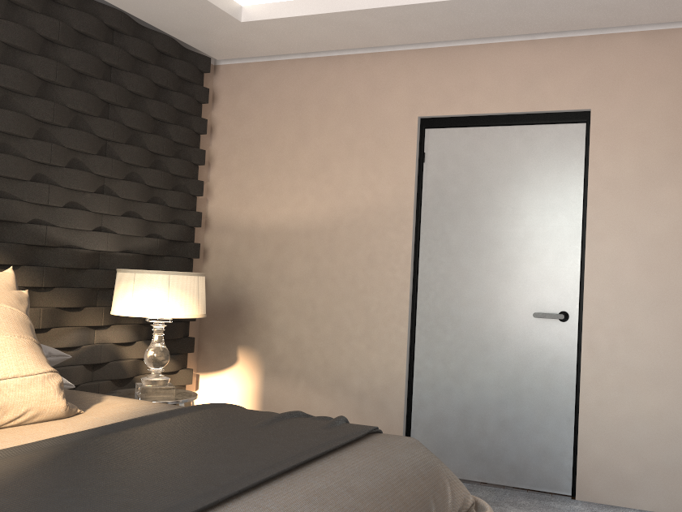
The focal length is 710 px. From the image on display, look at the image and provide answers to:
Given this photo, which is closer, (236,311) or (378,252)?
(378,252)

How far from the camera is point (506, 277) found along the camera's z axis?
3.97 m

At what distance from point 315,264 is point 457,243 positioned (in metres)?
0.91

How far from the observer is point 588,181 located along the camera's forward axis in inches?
147

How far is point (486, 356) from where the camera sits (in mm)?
3992

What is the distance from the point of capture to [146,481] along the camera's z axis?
1634mm

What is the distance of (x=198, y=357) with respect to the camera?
481cm

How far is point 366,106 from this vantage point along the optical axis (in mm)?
4360

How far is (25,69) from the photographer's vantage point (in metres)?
3.48

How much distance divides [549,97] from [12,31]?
2674 mm

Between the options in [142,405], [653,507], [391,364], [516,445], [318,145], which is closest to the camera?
[142,405]

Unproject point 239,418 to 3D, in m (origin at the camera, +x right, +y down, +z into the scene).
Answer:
(-0.33, 0.53, 2.36)

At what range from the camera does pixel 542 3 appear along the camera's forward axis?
3.42m

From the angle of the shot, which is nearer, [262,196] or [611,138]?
[611,138]

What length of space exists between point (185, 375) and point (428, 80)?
7.72ft

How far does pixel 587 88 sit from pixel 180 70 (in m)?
2.41

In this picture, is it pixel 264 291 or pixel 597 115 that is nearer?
pixel 597 115

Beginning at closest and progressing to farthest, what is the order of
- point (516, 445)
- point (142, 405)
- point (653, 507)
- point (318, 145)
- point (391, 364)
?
point (142, 405) < point (653, 507) < point (516, 445) < point (391, 364) < point (318, 145)

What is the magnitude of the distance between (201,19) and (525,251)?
221cm

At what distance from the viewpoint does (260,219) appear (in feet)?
15.3

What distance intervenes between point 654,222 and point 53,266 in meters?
3.04

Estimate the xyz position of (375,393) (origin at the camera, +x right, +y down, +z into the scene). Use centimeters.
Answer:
(20, 81, 423)

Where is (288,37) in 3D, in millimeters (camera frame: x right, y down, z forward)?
(-301, -1273, 4216)
